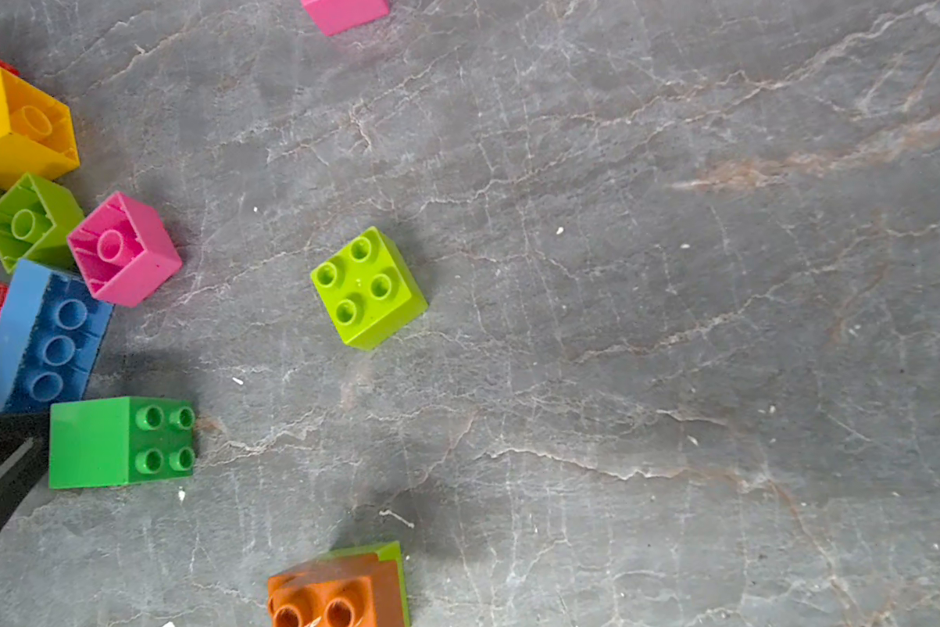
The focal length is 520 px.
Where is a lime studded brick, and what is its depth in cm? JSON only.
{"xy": [369, 289], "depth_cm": 19.9}
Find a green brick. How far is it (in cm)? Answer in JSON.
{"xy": [118, 443], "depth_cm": 20.2}
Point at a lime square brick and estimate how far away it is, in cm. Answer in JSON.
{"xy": [29, 223], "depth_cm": 24.2}
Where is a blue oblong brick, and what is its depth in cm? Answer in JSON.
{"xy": [42, 337], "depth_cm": 22.0}
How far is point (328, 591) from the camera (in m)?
0.150
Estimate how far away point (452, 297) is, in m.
0.212
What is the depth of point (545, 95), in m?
0.211
